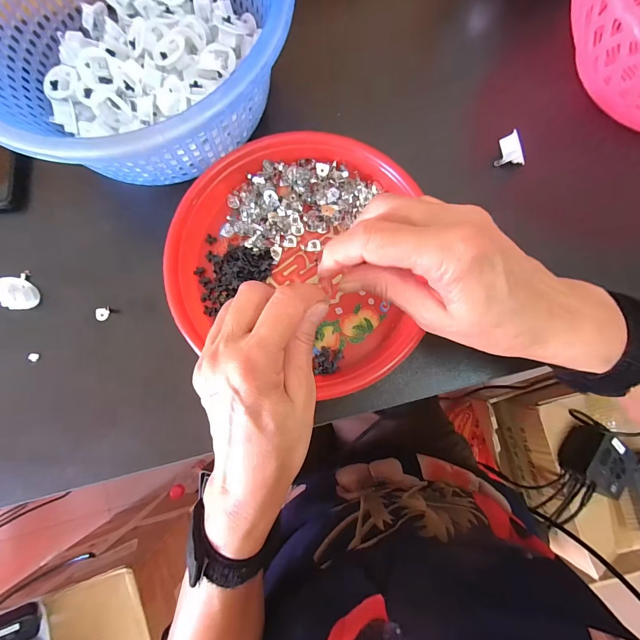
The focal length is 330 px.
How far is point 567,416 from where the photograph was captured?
0.504 meters

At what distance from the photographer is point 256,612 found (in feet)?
0.781

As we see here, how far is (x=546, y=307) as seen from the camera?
0.168 metres

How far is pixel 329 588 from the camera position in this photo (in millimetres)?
251

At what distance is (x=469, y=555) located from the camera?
279mm

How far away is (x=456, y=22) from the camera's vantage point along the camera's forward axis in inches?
16.93

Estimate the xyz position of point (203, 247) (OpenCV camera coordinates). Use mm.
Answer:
(-113, -70, 321)

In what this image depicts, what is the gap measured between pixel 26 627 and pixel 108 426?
1.539 ft

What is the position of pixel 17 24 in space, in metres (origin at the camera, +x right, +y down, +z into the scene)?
(-0.280, -0.274, 0.307)

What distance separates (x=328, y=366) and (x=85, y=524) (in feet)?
3.665

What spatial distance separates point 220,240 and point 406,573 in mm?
335

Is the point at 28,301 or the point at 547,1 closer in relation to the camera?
the point at 28,301

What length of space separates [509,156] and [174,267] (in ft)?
1.104

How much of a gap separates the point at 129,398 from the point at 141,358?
0.039 m

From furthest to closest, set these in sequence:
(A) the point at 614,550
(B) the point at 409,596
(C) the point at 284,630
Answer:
(A) the point at 614,550
(B) the point at 409,596
(C) the point at 284,630

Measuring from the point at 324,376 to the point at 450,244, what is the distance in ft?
0.580

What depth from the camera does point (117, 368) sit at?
319mm

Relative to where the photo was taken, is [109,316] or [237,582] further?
[109,316]

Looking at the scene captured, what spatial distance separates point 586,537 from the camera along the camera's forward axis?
50.9cm

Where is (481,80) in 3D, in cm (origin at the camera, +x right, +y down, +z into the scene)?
(22.0, -32.6, 45.1)

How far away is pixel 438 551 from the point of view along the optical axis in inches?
11.01

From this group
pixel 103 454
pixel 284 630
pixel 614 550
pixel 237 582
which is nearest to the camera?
pixel 237 582

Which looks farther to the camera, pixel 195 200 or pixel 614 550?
pixel 614 550
